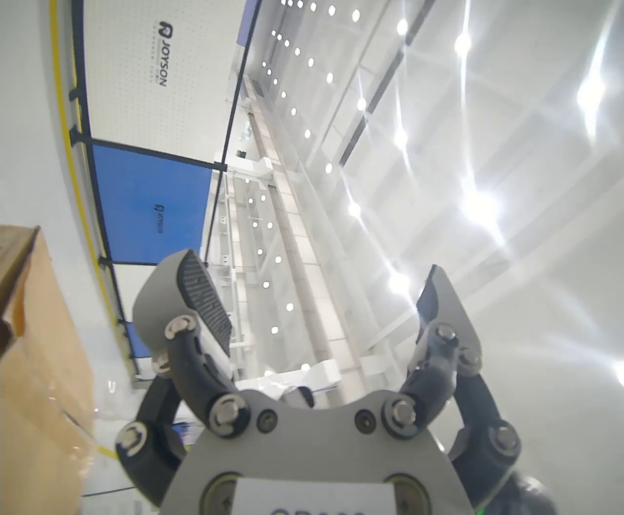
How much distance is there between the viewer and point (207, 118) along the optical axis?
1870 mm

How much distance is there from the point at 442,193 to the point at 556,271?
2.95 meters

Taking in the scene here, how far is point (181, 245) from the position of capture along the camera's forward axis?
2.70 m

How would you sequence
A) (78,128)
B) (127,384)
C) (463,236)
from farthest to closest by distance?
1. (463,236)
2. (127,384)
3. (78,128)

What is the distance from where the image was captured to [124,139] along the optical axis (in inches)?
70.91

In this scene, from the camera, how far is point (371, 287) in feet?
24.68

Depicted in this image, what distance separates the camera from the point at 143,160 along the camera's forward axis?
195.5 cm

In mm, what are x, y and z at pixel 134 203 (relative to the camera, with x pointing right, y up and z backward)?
(-1793, 527, -2193)

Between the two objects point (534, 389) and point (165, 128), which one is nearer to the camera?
point (165, 128)

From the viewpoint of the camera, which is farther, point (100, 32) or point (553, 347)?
point (553, 347)

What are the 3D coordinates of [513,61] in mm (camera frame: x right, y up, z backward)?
(4003, 4033, -4283)

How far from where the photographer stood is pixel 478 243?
5.44 meters

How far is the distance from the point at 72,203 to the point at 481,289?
692.3 cm

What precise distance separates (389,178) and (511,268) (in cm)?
396.7

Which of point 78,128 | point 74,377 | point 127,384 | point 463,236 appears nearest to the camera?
point 74,377

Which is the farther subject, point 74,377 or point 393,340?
point 393,340

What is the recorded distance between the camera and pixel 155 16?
4.382 feet

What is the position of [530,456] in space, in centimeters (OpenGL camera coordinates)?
(432.4, -408.4, -418.3)

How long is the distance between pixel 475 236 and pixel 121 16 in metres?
6.62

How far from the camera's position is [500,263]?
5109mm

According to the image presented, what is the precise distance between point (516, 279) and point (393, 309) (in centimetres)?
313.4

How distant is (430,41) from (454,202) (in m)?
4.04

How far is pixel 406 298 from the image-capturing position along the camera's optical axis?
22.022 feet
